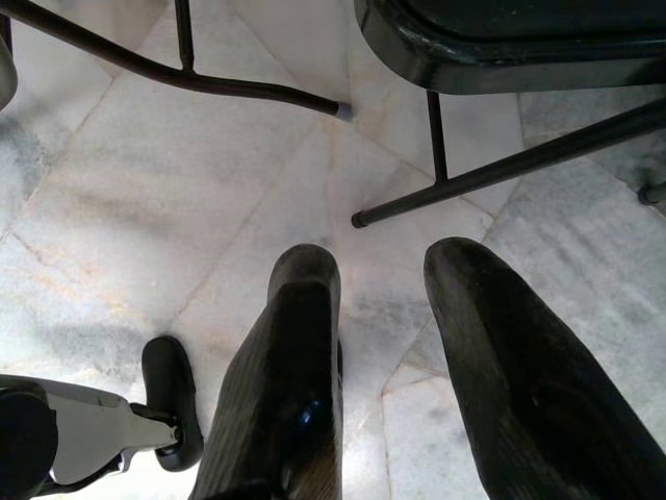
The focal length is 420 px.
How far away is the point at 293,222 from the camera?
64.1 cm

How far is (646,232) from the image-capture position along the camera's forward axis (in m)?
0.63

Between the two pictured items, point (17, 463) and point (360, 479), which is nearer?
point (17, 463)

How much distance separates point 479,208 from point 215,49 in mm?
492

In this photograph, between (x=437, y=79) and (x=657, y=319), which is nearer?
(x=437, y=79)

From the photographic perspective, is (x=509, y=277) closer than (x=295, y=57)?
Yes

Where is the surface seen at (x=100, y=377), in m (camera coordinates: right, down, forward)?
(-0.353, 0.200, 0.639)

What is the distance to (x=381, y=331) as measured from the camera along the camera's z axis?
2.048 ft

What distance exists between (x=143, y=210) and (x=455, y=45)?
1.855 feet

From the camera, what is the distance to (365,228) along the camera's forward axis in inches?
25.18

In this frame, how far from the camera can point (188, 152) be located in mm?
667

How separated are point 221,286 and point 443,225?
0.35 metres

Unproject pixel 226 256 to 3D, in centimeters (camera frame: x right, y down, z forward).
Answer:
(-16.1, 1.6, 64.1)

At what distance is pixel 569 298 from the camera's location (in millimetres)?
627

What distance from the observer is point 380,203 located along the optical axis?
2.092 feet

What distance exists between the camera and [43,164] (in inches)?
26.74

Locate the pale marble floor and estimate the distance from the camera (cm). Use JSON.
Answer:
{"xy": [157, 189], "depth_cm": 66.3}

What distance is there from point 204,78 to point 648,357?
730 millimetres
